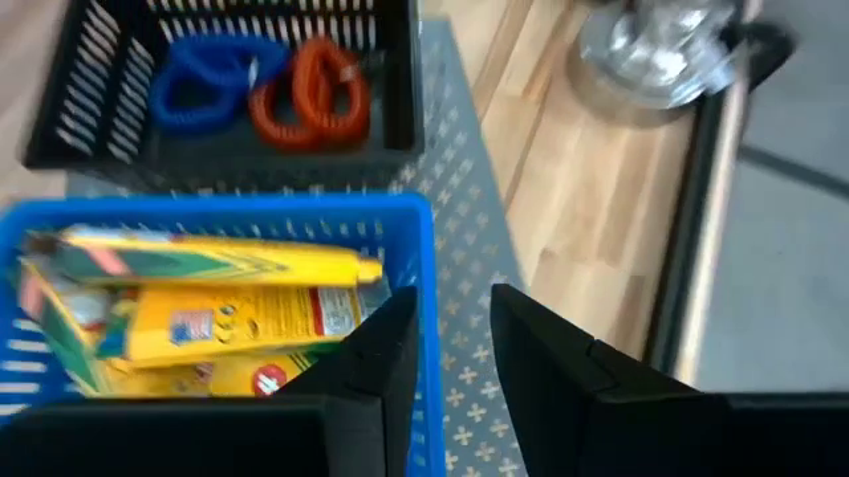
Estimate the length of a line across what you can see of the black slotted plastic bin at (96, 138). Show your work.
Physical size ≈ 15.7 cm
Edges: (43, 96), (421, 96)
Apparent size = 421 - 43 = 378 px
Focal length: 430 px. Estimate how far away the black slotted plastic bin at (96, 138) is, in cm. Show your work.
Distance = focal length * physical size / apparent size = 430 * 15.7 / 378 = 17.9 cm
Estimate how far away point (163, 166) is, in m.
0.179
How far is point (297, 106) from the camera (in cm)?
22.0
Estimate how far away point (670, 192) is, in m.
0.395
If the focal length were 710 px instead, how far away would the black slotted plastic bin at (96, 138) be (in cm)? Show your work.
Distance = focal length * physical size / apparent size = 710 * 15.7 / 378 = 29.5 cm
